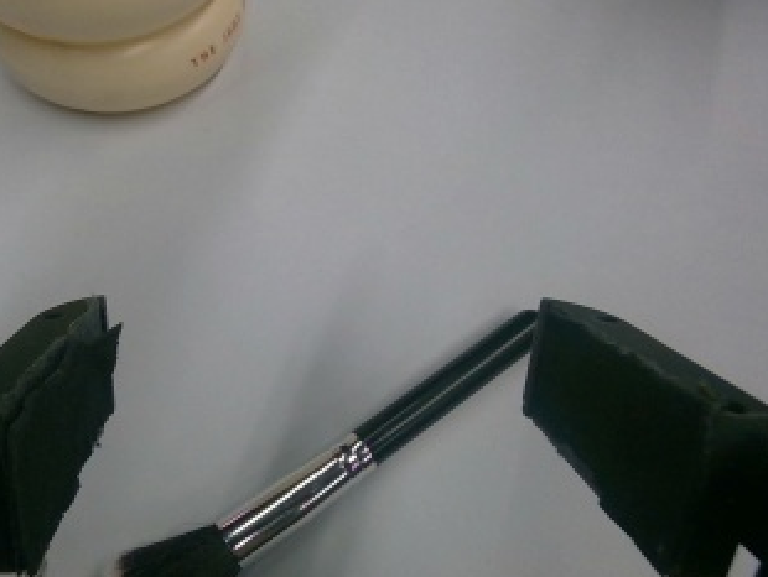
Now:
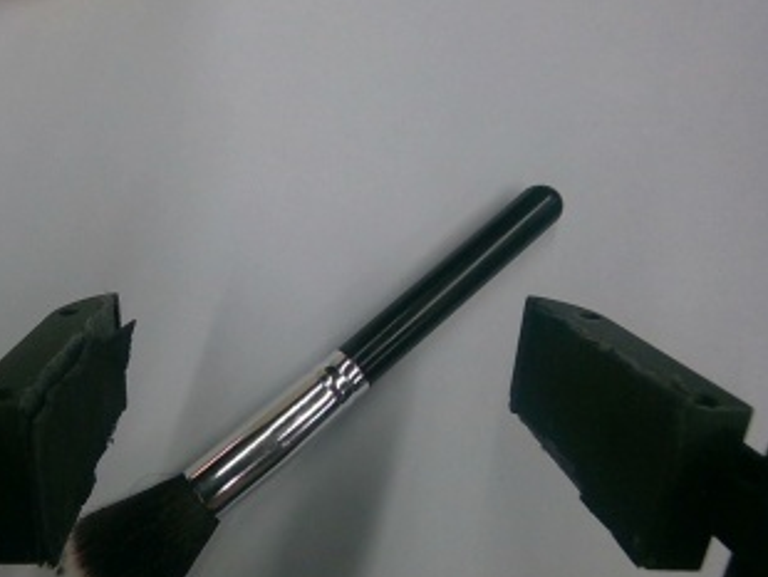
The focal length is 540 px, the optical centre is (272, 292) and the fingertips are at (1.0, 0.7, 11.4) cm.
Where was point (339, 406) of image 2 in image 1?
[349, 481]
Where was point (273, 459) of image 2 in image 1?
[291, 519]
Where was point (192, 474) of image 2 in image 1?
[222, 524]
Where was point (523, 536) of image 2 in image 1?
out of view
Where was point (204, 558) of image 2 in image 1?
out of view
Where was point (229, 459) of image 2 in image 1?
[254, 515]
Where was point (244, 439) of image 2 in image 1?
[267, 500]
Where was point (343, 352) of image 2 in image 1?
[355, 434]
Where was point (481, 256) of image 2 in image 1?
[481, 363]
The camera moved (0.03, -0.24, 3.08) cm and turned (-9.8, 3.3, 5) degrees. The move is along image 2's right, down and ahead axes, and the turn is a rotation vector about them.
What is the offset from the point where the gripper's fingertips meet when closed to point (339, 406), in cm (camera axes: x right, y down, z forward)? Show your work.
Same point in image 1: (349, 481)
Lens distortion: small
Corrected for the turn = (349, 481) rotated by (9.8, -3.3, -5) degrees = (326, 376)
Disparity in y = 376 - 406 = -30 px
Pixels from centre = 376 - 292 = 84 px
Depth = (focal length * move down - pixels from centre * move ahead) / disparity = (540 * (-0.24) - 84 * 3.08) / (-30) = (-129.6 - 258.72) / (-30) = -388.32 / (-30) = 12.9 cm
Right of the camera = (x - centre x) * depth / focal length = (339 - 272) * 12.9 / 540 = 1.6 cm
Down from the camera = (y - centre y) * depth / focal length = (406 - 292) * 12.9 / 540 = 2.7 cm
Offset = (right, down, depth) - fingertips = (1.6, 2.7, 12.9) - (1.0, 0.7, 11.4) = (0.6, 2.0, 1.5) cm
Between the fingers? no
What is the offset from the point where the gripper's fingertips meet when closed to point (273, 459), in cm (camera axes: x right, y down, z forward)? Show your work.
Same point in image 1: (291, 519)
Lens distortion: small
Corrected for the turn = (291, 519) rotated by (9.8, -3.3, -5) degrees = (274, 416)
Disparity in y = 416 - 459 = -43 px
Pixels from centre = 416 - 292 = 124 px
Depth = (focal length * move down - pixels from centre * move ahead) / disparity = (540 * (-0.24) - 124 * 3.08) / (-43) = (-129.6 - 381.92) / (-43) = -511.52 / (-43) = 11.9 cm
Right of the camera = (x - centre x) * depth / focal length = (273 - 272) * 11.9 / 540 = 0.0 cm
Down from the camera = (y - centre y) * depth / focal length = (459 - 292) * 11.9 / 540 = 3.7 cm
Offset = (right, down, depth) - fingertips = (0.0, 3.7, 11.9) - (1.0, 0.7, 11.4) = (-1.0, 3.0, 0.5) cm
Between the fingers? no
